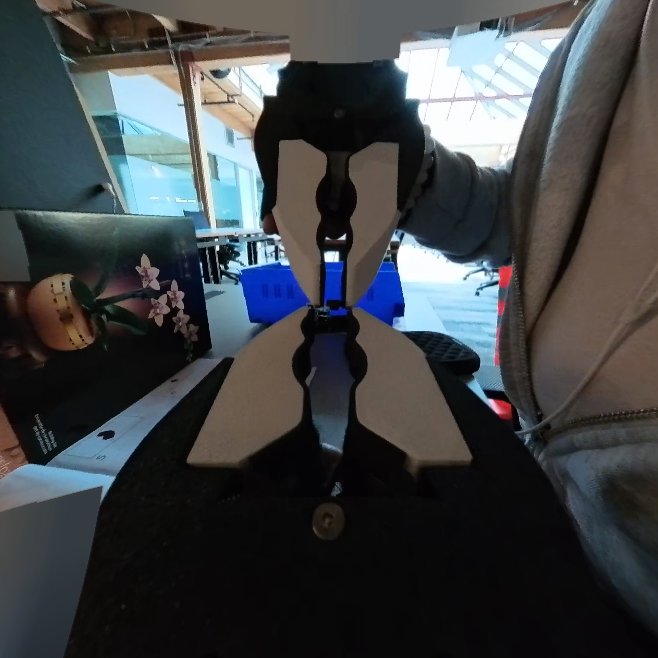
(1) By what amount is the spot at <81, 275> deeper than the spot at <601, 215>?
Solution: That's about 81 millimeters.
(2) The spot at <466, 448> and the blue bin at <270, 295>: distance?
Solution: Looks like 457 millimeters.
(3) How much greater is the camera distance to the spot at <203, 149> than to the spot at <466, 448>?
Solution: About 4004 millimeters.
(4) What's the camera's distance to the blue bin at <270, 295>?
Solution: About 493 millimeters from the camera.
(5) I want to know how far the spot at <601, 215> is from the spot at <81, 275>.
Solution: I'd say 367 millimeters.
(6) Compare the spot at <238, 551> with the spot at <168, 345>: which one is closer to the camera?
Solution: Should be the spot at <238, 551>.
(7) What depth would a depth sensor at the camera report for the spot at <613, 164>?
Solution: That's 147 millimeters.
